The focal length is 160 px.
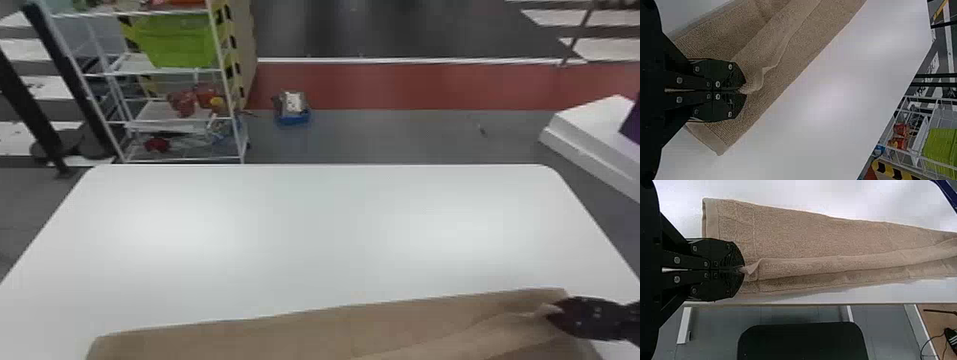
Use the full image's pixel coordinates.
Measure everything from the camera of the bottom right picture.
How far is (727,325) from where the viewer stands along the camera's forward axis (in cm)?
90.9

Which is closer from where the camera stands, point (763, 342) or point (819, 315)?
point (763, 342)

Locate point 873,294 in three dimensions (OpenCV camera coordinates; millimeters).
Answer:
(144, 48, 312)

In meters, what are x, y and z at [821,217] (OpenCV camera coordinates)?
(0.050, -0.110, 0.341)

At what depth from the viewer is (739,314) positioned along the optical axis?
957mm

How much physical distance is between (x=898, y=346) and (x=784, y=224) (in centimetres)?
143.8

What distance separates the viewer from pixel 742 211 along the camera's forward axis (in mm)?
271

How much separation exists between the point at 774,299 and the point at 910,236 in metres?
0.43

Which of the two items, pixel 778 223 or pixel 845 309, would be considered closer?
pixel 778 223

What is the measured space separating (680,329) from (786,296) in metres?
0.86

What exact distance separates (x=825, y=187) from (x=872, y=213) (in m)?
0.15

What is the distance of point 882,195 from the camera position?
513 millimetres

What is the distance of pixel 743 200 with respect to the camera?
0.28m

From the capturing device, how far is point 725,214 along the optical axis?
0.26m

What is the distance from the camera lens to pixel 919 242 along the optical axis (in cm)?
45.1

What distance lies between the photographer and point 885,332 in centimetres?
127.6

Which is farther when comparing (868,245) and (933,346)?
(933,346)
